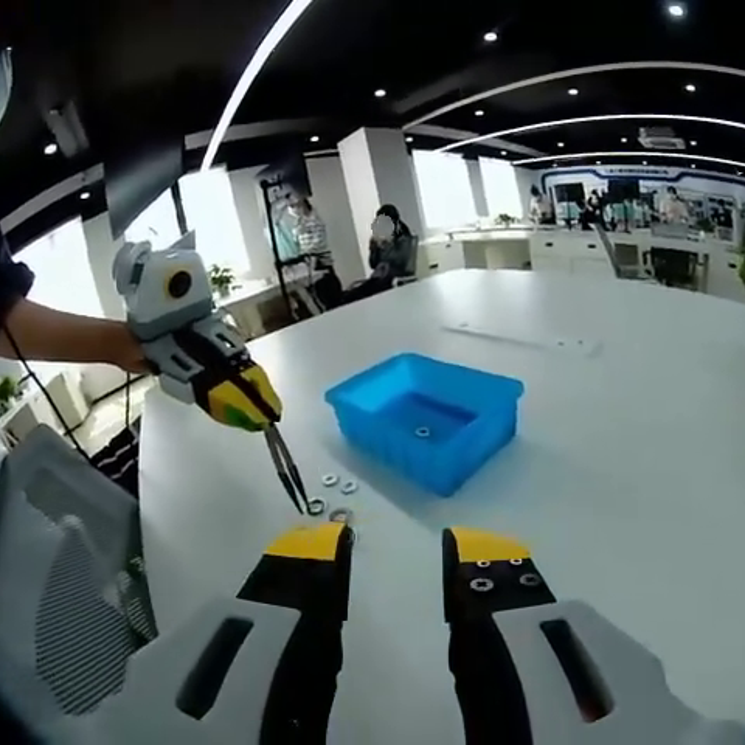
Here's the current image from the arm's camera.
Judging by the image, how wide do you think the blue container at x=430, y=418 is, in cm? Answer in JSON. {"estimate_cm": 17.8}
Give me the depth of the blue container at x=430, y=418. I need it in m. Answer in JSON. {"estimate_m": 0.351}
